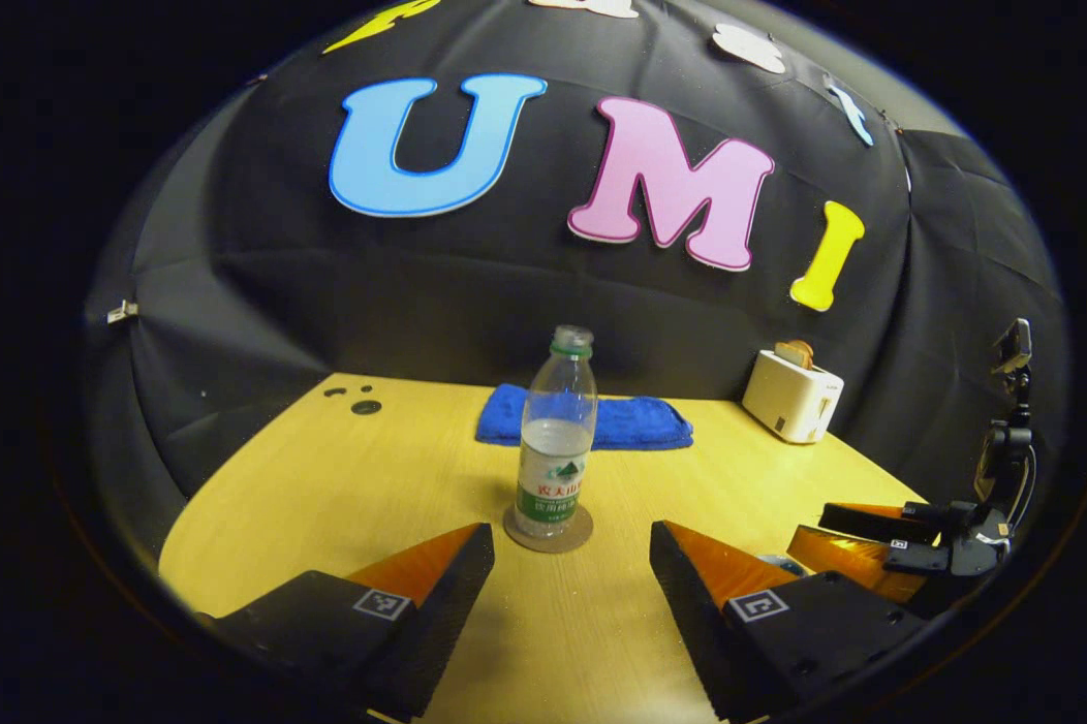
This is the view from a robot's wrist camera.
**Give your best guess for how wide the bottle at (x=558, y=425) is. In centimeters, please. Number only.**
5.9

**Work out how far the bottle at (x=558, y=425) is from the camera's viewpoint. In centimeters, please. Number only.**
25.2

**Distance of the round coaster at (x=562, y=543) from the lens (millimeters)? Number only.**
303

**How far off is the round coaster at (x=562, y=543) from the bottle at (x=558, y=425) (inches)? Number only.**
6.4

